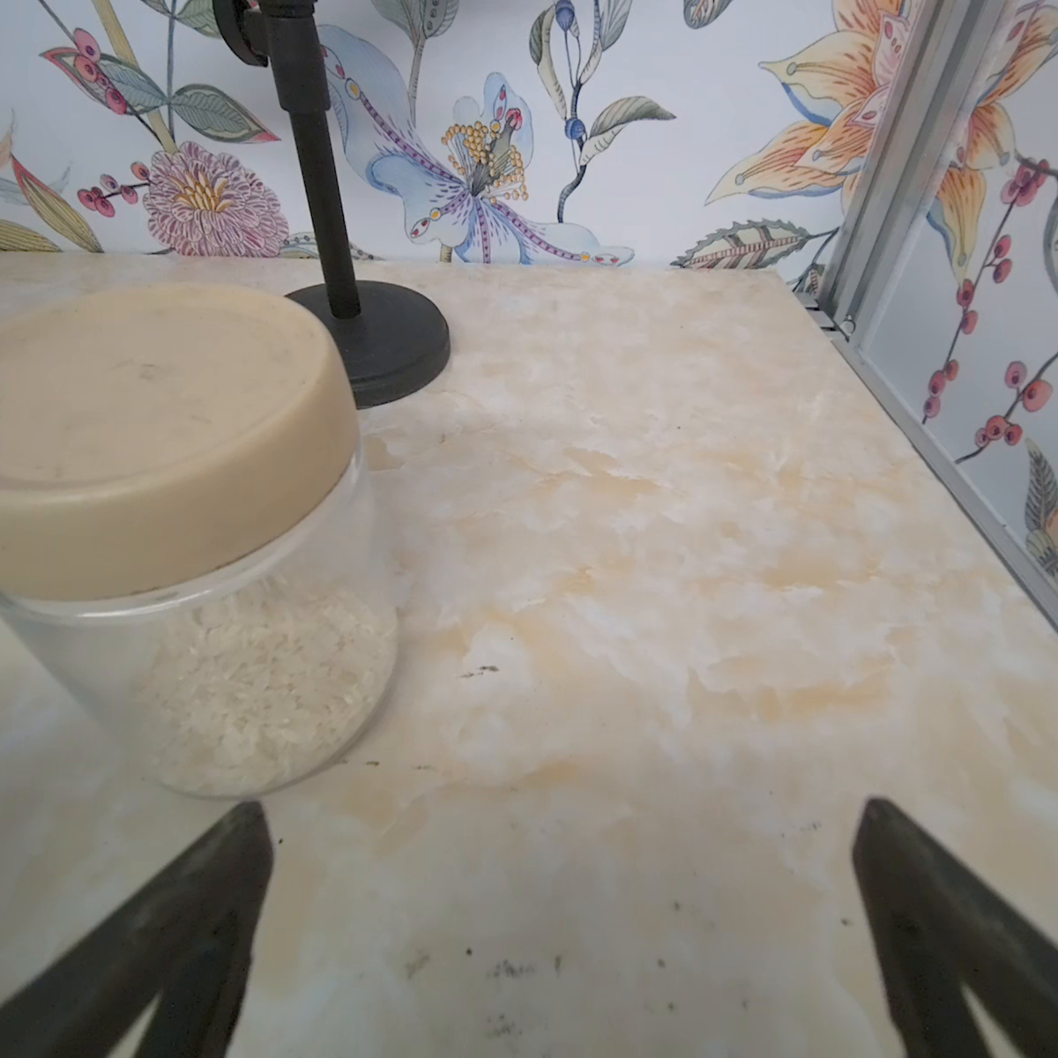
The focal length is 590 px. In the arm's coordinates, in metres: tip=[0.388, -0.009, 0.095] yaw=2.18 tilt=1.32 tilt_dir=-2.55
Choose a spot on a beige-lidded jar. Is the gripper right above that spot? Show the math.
Beige-lidded jar: at (124, 457)
Going straight down, the gripper lands at: (543, 989)
Error right in the image ≈ -0.081 m
Error up in the image ≈ 0.046 m
Image right, in the arm's axes = (cos(yaw), sin(yaw)) = (cos(2.18), sin(2.18)) = (-0.572, 0.820)
Image up, in the arm's axes = (-sin(yaw), cos(yaw)) = (-0.820, -0.572)
Move = error right × image right + error up × image up = -0.081 × (-0.572, 0.820) + 0.046 × (-0.820, -0.572) = (0.009, -0.093) m
Goal = tip + move = (0.388, -0.009) + (0.009, -0.093) = (0.397, -0.102) m
Length of the move = √(0.009² + (-0.093)²) = 0.093 m
Lined up (within 0.02 m)? 0.093 ≥ 0.02, so no
